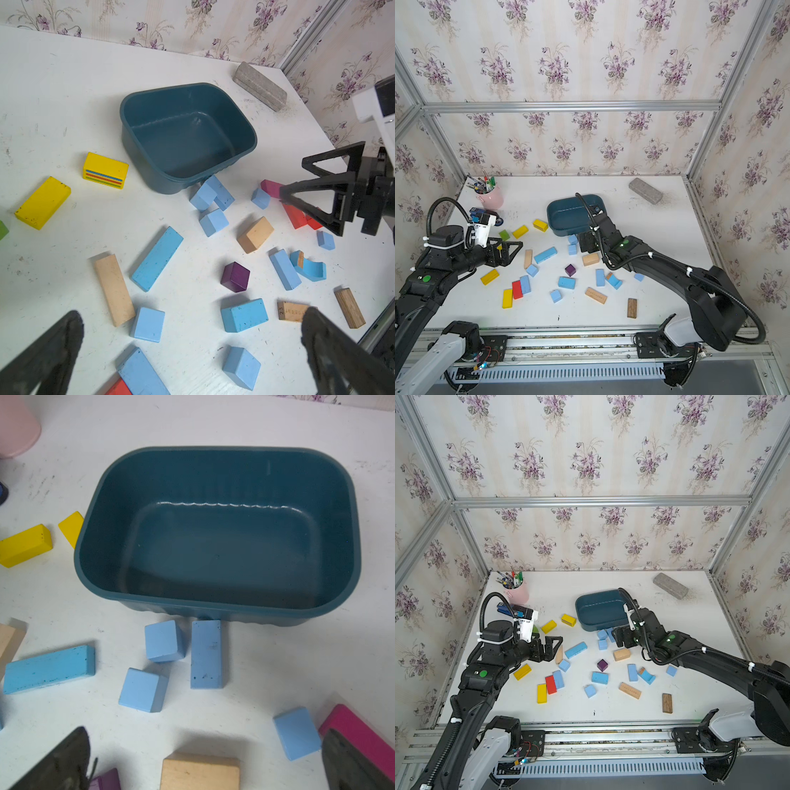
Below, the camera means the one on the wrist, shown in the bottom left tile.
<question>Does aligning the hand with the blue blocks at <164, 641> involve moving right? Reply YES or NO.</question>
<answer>NO</answer>
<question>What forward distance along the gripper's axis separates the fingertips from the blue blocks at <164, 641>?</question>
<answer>Projected onto the approach axis, the distance from the fingertips to the blue blocks at <164, 641> comes to 0.122 meters.</answer>
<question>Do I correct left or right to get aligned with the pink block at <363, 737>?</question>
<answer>In this image, the pink block at <363, 737> sits on the gripper's right.</answer>
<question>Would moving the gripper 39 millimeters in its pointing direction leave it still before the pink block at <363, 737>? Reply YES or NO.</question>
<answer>YES</answer>
